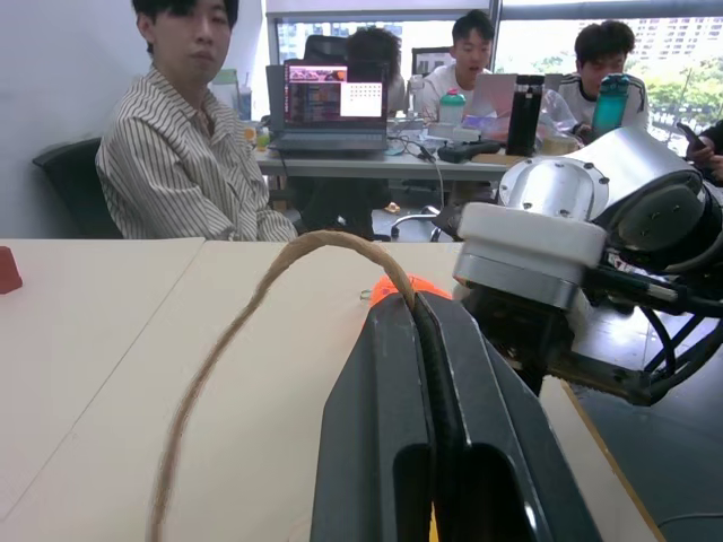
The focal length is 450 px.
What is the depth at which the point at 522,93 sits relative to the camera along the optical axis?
3.681 feet

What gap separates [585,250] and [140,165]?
0.851 m

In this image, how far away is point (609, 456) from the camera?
33.5 cm

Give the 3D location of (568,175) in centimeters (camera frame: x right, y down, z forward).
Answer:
(11.6, -5.4, 24.8)

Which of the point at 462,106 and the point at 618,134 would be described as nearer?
the point at 618,134

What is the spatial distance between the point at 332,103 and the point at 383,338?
1.312 m

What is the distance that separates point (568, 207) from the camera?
0.232 meters

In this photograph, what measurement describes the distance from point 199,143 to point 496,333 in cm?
85.1

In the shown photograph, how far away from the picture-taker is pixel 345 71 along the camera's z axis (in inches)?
49.37

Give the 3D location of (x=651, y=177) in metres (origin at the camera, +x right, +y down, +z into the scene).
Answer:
(0.164, -0.053, 0.249)

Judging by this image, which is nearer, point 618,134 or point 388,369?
point 388,369

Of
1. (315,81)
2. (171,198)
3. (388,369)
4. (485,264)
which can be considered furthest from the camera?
(315,81)

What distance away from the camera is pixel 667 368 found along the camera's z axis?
0.840 feet

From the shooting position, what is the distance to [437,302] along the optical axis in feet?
0.279

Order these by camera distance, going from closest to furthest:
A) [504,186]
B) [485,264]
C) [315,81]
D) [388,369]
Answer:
1. [388,369]
2. [485,264]
3. [504,186]
4. [315,81]

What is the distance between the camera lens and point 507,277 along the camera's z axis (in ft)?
0.621

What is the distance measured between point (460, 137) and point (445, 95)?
18.2 cm

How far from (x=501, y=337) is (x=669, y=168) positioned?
0.151m

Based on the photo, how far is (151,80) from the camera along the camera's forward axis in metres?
0.896

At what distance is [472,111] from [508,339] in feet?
4.237

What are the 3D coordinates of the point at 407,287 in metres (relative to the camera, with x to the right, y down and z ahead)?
(0.009, 0.003, 0.091)

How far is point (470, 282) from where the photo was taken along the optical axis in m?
0.198

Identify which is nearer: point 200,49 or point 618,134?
point 618,134
